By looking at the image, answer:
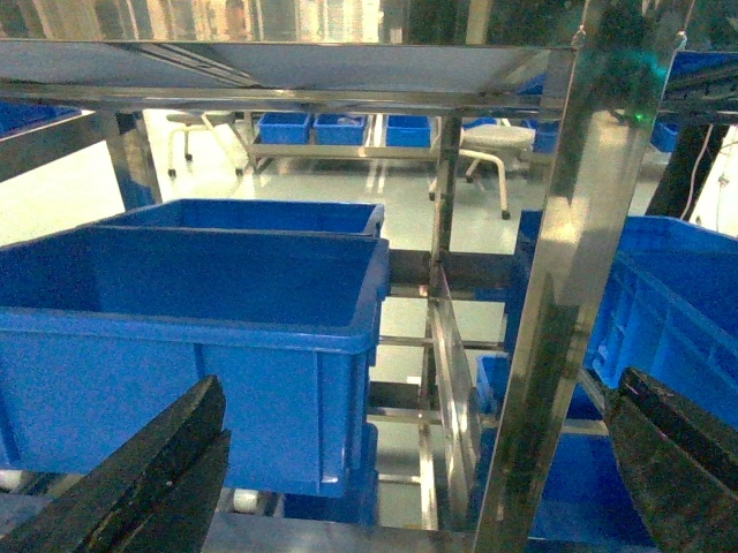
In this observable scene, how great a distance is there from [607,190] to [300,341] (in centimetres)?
23.2

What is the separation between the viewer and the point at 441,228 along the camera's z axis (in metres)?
1.024

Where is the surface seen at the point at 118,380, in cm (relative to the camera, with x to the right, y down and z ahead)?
(-22.2, 7.9, 39.4)

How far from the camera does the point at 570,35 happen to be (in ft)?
0.580

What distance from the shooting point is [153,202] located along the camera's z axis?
3.378 feet

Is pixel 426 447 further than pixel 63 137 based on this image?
Yes

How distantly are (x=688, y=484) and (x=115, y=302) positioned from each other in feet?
2.619

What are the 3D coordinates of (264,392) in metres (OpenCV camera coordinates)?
(-0.095, 0.087, 0.387)

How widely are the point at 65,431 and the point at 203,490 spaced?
0.435m

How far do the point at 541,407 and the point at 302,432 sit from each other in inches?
8.33

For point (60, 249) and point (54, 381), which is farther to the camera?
point (60, 249)

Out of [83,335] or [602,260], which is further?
[83,335]

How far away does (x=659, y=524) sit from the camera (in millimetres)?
87

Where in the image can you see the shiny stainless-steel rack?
[551, 310]

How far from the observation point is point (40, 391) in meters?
0.407

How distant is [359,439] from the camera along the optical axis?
1.381 ft

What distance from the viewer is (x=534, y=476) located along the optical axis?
307 mm

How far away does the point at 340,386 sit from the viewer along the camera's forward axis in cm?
38.4
